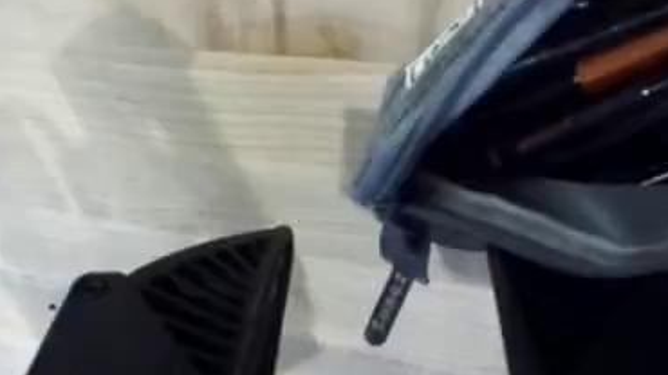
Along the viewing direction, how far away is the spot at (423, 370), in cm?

Approx. 30.0 cm

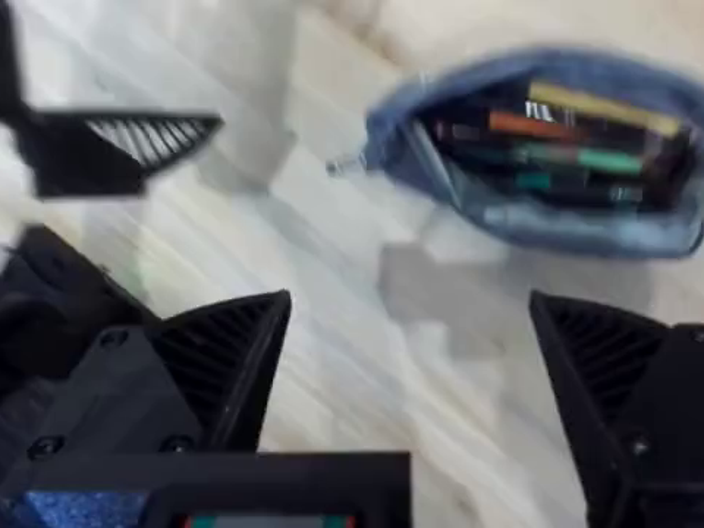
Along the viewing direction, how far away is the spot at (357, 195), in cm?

Approx. 41.9 cm

